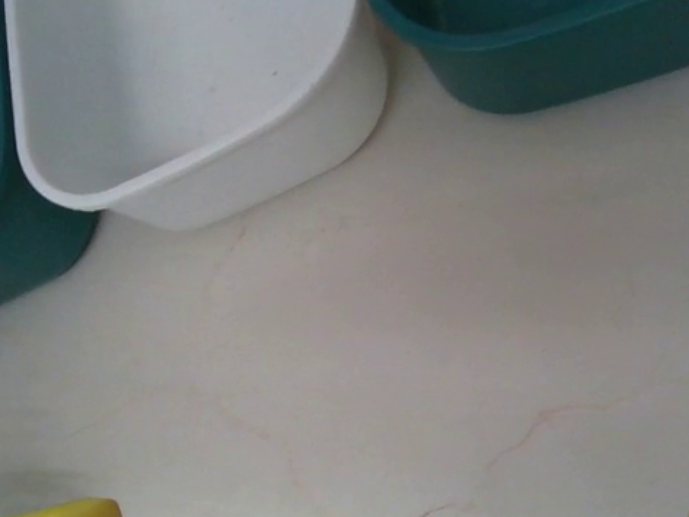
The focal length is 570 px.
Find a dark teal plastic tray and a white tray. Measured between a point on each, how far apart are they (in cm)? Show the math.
Dark teal plastic tray: pixel (510, 42), depth ≈ 17.6 cm
White tray: pixel (181, 99), depth ≈ 30.2 cm
Offset in the image plane ≈ 15.3 cm
Depth offset = 30.2 - 17.6 = 12.6 cm
Total distance = sqrt(offset in the image plane^2 + depth offset^2) = sqrt(15.3^2 + 12.6^2) = 19.8 cm
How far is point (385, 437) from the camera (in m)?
0.231
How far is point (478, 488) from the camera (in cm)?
21.5
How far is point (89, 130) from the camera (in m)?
0.278
